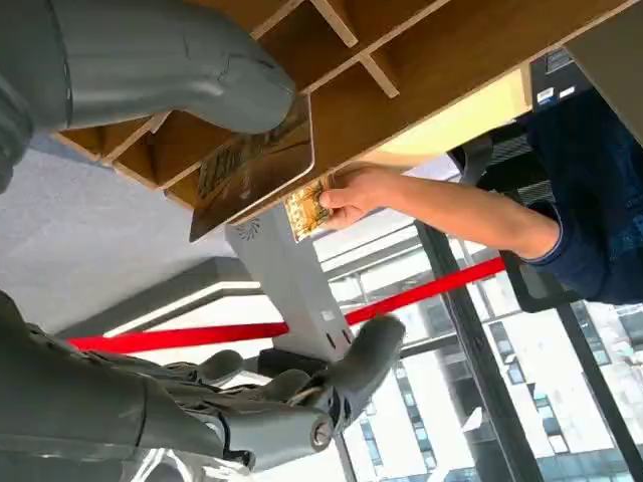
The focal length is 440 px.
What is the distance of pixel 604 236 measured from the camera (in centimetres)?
73.8

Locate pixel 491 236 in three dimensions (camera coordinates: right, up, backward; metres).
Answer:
(0.250, 0.007, -0.663)

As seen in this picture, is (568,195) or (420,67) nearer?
(420,67)

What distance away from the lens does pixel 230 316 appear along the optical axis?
3.59 metres

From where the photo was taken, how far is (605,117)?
2.454ft

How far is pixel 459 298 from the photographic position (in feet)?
10.39

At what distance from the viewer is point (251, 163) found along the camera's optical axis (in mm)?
157

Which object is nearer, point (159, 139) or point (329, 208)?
point (159, 139)

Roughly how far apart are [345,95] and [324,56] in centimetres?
2.9

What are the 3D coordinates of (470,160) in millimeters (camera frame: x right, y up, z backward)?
(275, 150, -830)

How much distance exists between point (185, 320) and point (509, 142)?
2918 mm

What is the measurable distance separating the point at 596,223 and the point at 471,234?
0.24 m

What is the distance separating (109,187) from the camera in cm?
187.4

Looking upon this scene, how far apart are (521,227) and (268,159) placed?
609 millimetres

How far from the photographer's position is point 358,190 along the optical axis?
520mm

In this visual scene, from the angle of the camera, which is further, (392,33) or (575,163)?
(575,163)

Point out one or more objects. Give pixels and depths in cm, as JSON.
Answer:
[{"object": "brown patterned card", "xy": [252, 169], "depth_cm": 15.5}, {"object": "box", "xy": [423, 61], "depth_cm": 16.2}]

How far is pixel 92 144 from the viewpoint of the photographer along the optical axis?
17.1 cm
